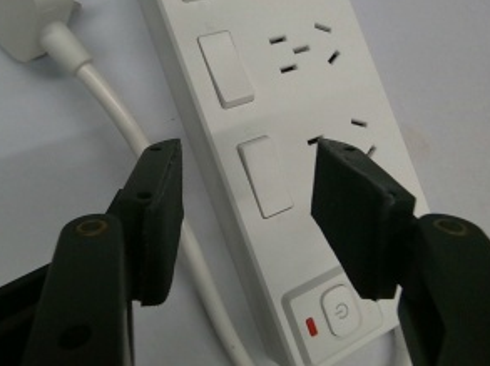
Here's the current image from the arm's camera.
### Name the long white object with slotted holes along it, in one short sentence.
It is a power strip.

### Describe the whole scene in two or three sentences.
A white power strip with sockets, switches and a small red part near one end lies on a pale surface. A thick white cable runs alongside it. Two dark gripper fingers are open in the foreground.

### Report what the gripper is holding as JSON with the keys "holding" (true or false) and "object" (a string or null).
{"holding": false, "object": null}

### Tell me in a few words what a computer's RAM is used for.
Short-term storage of data in use

### What does the rocker switch @ (265,174) measure lengthwise (mm)?
around 30 mm

